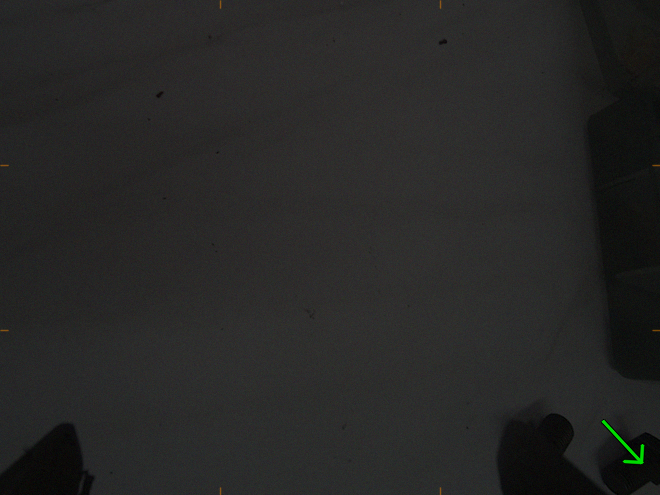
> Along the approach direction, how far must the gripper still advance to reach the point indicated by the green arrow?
97 millimetres ahead.
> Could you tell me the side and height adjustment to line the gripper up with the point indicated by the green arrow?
The offset is 205 millimetres right and 151 millimetres down.
